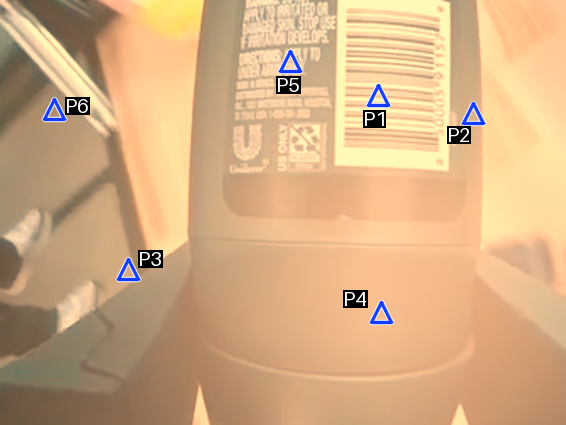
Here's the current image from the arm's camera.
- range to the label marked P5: 2.9 inches
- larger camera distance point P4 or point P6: point P6
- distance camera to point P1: 2.8 inches
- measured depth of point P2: 3.1 inches
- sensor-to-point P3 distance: 17.1 inches
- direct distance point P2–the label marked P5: 1.1 inches
